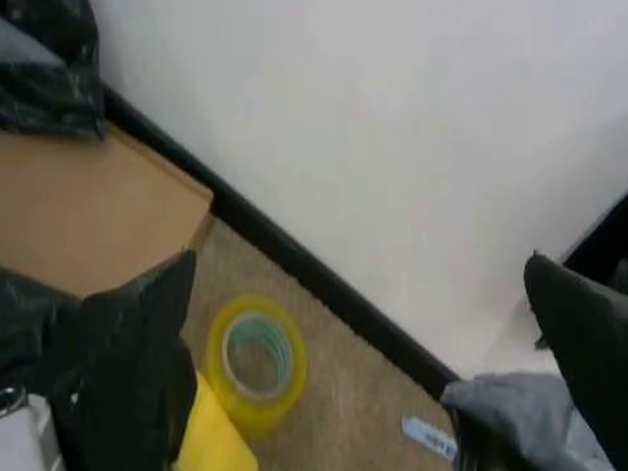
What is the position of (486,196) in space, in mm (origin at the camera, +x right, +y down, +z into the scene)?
(182, -31, 441)

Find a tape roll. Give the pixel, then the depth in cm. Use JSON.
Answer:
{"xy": [257, 361], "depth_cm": 52.1}

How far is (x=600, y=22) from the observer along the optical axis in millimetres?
336

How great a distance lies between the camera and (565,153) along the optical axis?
0.39 meters

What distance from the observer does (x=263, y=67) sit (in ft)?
1.55

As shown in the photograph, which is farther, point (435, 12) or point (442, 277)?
point (442, 277)

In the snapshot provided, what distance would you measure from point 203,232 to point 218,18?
203 millimetres

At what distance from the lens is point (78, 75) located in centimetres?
47.3

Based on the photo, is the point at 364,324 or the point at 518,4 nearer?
the point at 518,4

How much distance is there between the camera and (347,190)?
1.664 feet

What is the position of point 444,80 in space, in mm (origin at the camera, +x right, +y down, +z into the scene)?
(125, -110, 404)

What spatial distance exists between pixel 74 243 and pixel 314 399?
1.016ft

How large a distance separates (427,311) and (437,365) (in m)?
0.08

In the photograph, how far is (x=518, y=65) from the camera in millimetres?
373

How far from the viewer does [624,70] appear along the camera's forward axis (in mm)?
344

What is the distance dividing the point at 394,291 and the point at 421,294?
36 millimetres

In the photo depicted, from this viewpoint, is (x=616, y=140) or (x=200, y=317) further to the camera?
(x=200, y=317)

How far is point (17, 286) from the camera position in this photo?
0.30m
